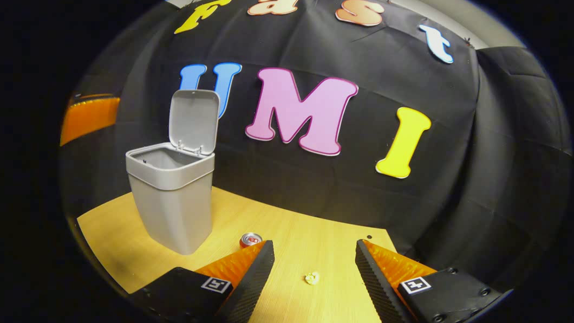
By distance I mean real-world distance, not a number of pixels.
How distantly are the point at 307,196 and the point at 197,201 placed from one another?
0.430 meters

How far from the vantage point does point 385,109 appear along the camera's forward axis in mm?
502

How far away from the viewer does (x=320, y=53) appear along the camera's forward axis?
19.32 inches

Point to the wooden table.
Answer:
(313, 316)

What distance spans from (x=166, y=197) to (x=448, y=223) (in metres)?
1.034

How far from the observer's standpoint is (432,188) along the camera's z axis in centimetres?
54.2

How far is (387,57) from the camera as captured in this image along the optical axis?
447 millimetres

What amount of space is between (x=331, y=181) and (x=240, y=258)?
1.849 ft

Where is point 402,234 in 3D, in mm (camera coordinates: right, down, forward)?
(550, 403, 630)

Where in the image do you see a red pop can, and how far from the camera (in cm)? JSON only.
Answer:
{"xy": [250, 239], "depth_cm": 36.1}

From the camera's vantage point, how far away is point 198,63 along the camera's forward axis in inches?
22.21

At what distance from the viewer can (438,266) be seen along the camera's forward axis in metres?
0.400

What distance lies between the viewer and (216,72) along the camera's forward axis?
0.568 meters

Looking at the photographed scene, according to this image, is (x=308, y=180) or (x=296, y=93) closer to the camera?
(x=296, y=93)

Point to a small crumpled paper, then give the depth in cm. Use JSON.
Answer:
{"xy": [312, 278], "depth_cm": 34.9}

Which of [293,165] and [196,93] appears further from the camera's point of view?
[293,165]

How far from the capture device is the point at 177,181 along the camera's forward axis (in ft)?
1.034

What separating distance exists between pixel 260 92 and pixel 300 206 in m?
0.536

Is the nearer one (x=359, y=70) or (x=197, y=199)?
(x=197, y=199)

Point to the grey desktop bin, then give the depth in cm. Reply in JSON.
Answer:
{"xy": [172, 207], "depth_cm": 31.4}

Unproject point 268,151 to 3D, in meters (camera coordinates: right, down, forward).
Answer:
(-0.068, -0.042, 0.643)
